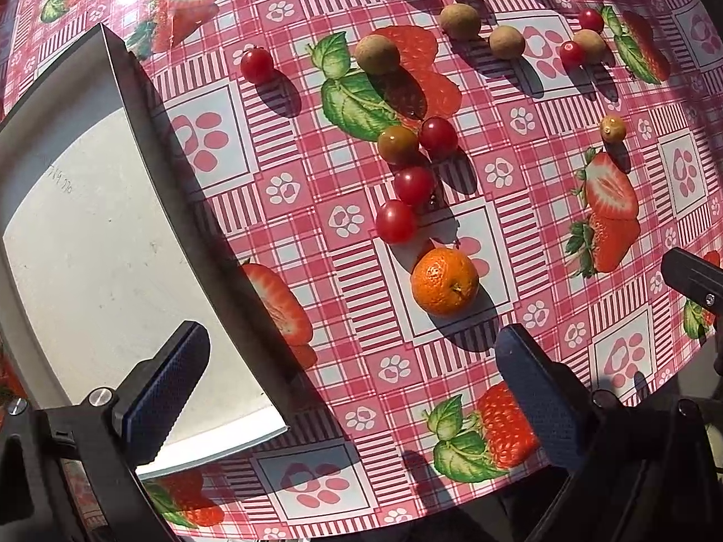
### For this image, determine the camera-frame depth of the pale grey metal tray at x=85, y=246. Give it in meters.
0.191 m.

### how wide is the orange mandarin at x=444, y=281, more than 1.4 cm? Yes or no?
Yes.

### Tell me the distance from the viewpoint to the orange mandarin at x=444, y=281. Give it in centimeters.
16.6 cm.

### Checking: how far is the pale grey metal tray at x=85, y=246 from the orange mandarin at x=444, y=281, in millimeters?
235 mm.

